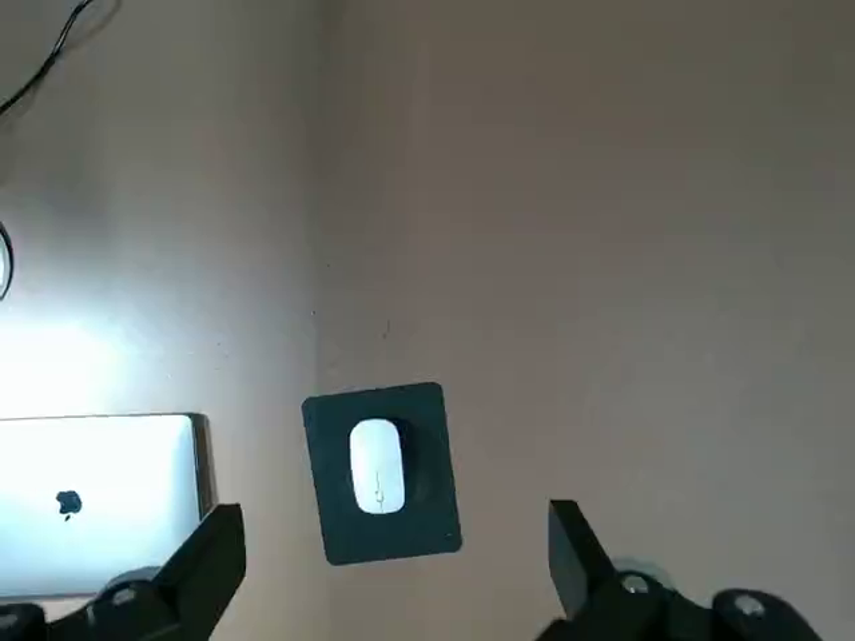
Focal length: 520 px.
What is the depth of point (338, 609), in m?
0.63
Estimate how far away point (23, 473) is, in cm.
61.3
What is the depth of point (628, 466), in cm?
60.5
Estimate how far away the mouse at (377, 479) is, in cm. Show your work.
Real size ~ 11.1 cm
Opposite edges: (372, 420), (381, 513)
Apparent size = sqrt((381 - 372)**2 + (513 - 420)**2) = 93 px
Distance = focal length * real size / apparent size = 520 * 11.1 / 93 = 62.1 cm
